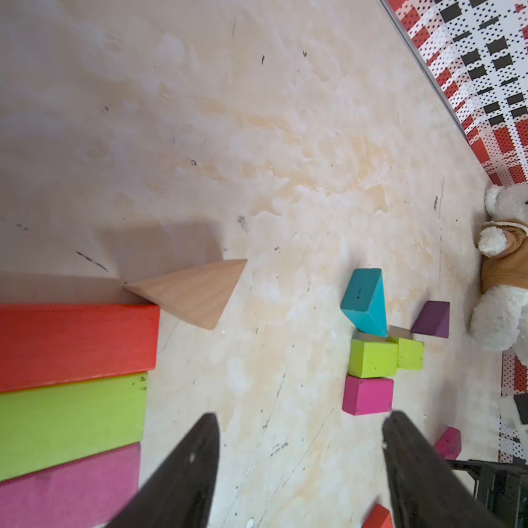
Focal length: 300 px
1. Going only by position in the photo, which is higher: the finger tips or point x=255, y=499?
The finger tips
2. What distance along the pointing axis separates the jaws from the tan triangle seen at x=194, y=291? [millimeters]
59 mm
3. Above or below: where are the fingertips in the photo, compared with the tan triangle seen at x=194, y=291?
Below
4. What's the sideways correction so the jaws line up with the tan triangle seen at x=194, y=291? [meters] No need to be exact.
Left: 0.05 m
